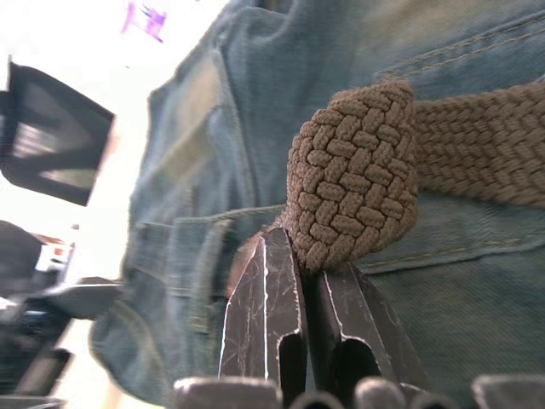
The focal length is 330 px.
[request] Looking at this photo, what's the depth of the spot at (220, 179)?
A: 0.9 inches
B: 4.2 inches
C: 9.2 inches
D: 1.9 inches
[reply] C
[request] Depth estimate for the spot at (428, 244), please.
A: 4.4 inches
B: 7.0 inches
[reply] A
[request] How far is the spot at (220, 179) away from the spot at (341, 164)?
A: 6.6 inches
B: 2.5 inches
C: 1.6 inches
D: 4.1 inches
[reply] A
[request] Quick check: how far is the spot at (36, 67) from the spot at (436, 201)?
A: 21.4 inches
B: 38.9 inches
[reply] B
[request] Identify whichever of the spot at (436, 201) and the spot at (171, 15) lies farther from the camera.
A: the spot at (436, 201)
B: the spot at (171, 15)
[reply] B
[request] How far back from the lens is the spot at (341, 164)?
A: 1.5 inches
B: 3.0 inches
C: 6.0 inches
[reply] B
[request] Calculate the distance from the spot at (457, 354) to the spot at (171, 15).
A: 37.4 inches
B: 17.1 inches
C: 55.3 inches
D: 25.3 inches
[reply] D
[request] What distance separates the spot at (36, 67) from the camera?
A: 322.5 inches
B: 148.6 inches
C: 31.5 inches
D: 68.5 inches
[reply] C
